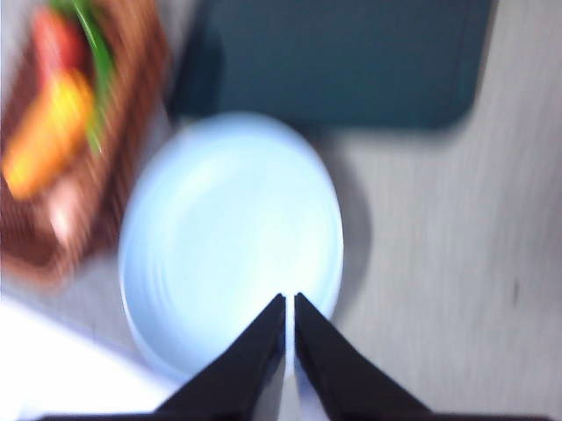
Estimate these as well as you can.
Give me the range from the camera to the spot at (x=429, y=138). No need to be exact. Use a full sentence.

The range from the camera to the spot at (x=429, y=138) is 10 inches.

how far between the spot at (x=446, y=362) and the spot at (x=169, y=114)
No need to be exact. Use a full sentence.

From the spot at (x=446, y=362) to the spot at (x=169, y=114) it is 12 inches.

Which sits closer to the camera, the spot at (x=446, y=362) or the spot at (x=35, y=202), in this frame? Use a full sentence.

Comparing the spot at (x=446, y=362) and the spot at (x=35, y=202), the smaller distance from the camera belongs to the spot at (x=446, y=362).

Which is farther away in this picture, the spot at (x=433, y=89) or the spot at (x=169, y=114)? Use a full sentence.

When the spot at (x=433, y=89) and the spot at (x=169, y=114) are compared by camera distance, the farther is the spot at (x=169, y=114).

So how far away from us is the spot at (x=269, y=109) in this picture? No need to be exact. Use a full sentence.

In camera coordinates, the spot at (x=269, y=109) has a depth of 13 inches.

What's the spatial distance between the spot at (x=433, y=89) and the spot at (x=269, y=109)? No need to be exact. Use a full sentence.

The spot at (x=433, y=89) and the spot at (x=269, y=109) are 5 inches apart.

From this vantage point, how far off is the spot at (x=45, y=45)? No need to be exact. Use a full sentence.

The z-distance from the camera to the spot at (x=45, y=45) is 15 inches.

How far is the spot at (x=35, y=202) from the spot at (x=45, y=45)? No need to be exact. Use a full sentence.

From the spot at (x=35, y=202) to the spot at (x=45, y=45) it is 6 inches.

